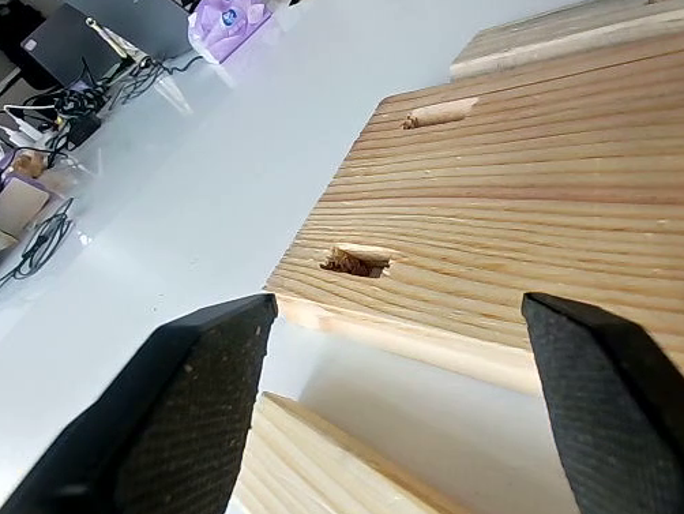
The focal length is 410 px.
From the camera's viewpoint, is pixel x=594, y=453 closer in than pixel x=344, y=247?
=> Yes.
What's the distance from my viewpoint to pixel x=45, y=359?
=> 363 millimetres.
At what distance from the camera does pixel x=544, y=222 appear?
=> 126 millimetres.
